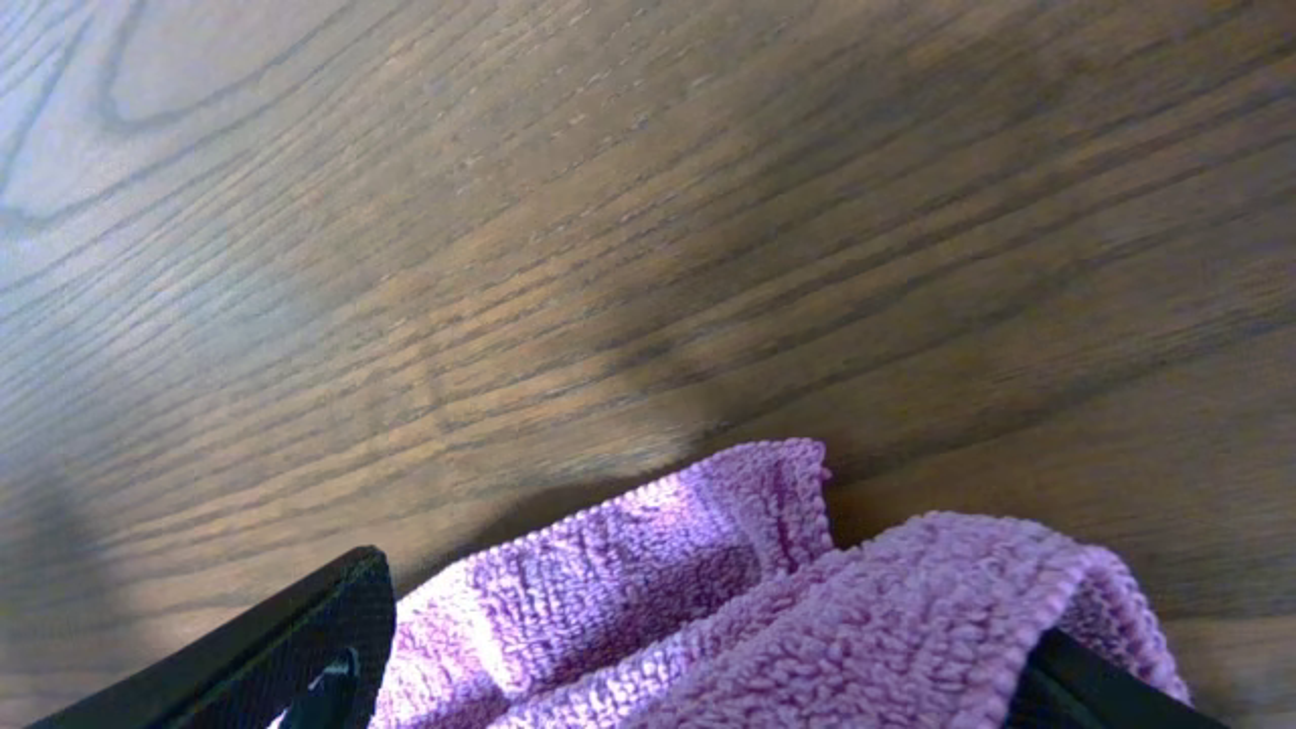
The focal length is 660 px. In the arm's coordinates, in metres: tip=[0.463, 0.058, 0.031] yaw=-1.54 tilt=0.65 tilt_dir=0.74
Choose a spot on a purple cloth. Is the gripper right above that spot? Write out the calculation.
Purple cloth: at (677, 610)
Spot straight below the gripper: (720, 554)
Error right in the image ≈ -0.009 m
Error up in the image ≈ -0.012 m
Image right, in the arm's axes = (cos(yaw), sin(yaw)) = (cos(-1.54), sin(-1.54)) = (0.031, -1.000)
Image up, in the arm's axes = (-sin(yaw), cos(yaw)) = (1.000, 0.031)
Move = error right × image right + error up × image up = -0.009 × (0.031, -1.000) + (-0.012) × (1.000, 0.031) = (-0.012, 0.009) m
New position = tip + move = (0.463, 0.058) + (-0.012, 0.009) = (0.451, 0.067) m
Distance to move = √((-0.012)² + 0.009²) = 0.015 m
Lined up (within 0.02 m)? 0.015 < 0.02, so yes
